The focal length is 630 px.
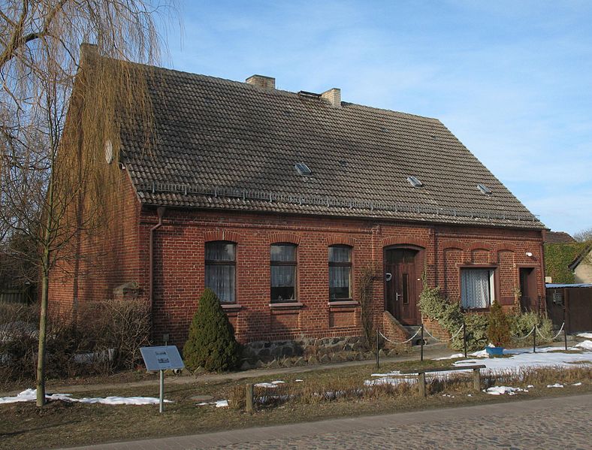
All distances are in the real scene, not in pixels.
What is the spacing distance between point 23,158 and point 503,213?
676 inches

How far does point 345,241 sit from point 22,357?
9456 mm

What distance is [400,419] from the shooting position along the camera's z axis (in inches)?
378

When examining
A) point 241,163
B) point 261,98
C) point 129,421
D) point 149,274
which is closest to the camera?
point 129,421

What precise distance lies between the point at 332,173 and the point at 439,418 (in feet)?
36.8

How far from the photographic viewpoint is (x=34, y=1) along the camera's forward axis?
10.4 m

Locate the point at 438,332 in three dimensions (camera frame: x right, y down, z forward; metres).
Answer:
(4.45, 3.36, 19.77)

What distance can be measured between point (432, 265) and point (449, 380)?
8442 millimetres

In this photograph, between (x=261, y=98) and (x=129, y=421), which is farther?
(x=261, y=98)

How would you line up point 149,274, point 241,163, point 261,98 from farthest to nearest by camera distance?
point 261,98 → point 241,163 → point 149,274

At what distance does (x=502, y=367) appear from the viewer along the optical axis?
14.2 meters

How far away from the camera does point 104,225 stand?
41.5 feet

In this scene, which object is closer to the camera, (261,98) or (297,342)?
(297,342)

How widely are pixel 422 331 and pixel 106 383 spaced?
7924 millimetres

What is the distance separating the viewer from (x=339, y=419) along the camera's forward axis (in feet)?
31.9

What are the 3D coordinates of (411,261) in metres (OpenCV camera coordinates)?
(3.75, 1.17, 20.55)

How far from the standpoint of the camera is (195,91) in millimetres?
20297

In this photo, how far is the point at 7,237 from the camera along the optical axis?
15922 mm

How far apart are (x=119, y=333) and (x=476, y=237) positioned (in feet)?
42.2

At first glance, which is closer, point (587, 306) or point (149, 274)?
point (149, 274)

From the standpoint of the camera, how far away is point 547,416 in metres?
9.70

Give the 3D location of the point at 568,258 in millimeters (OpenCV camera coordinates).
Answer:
(17184, 2086, 39875)

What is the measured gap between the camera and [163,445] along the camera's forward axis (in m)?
8.16
